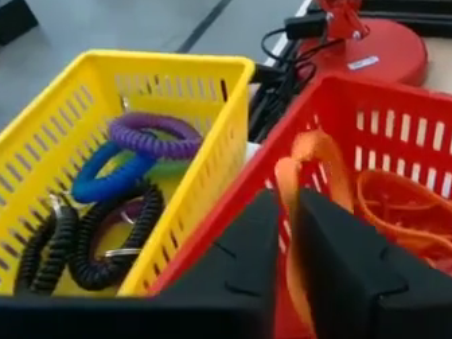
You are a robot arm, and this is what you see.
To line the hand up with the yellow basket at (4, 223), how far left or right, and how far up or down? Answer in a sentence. Depth aside, aligning with the yellow basket at (4, 223) needs a move of 129 mm left and 59 mm down.
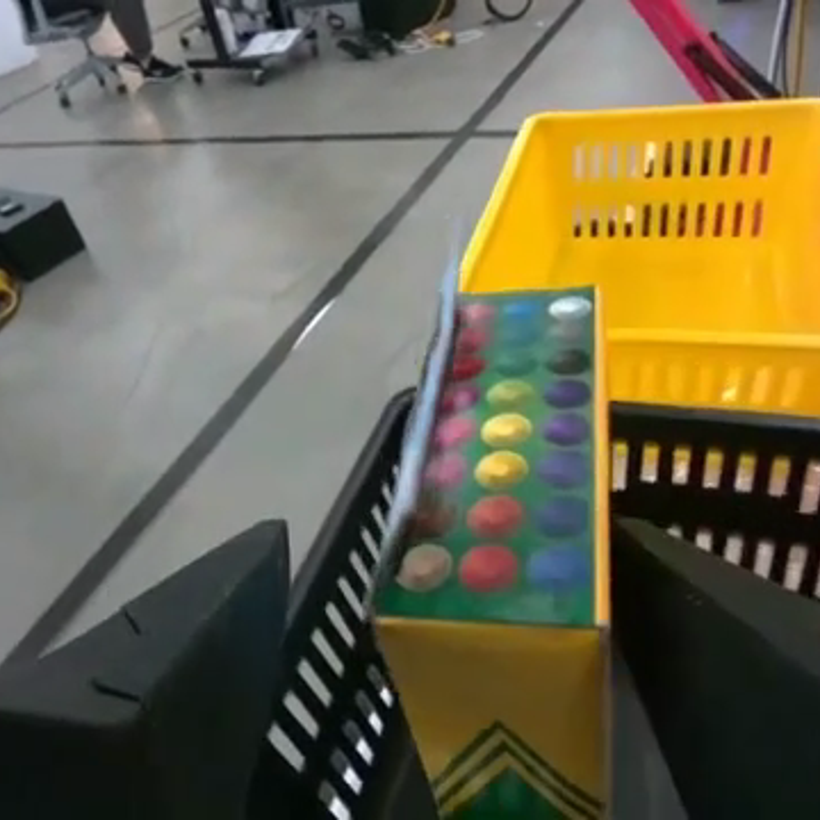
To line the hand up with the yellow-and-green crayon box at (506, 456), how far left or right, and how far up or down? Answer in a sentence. Depth aside, aligning with the yellow-and-green crayon box at (506, 456) needs a move of 8 mm right and 11 mm up.
